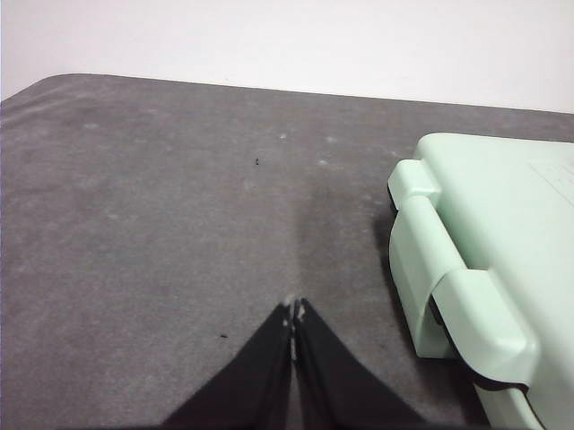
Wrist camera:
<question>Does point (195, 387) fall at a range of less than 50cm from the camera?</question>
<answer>Yes</answer>
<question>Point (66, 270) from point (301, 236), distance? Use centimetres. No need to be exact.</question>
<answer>Approx. 18cm</answer>
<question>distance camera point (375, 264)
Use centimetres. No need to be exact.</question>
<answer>Approx. 32cm</answer>
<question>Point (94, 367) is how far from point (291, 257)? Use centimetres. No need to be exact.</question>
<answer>Approx. 15cm</answer>
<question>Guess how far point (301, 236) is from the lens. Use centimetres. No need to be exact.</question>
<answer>Approx. 34cm</answer>
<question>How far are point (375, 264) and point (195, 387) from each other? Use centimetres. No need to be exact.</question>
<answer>Approx. 16cm</answer>
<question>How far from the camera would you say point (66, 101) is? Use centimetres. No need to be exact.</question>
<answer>Approx. 55cm</answer>
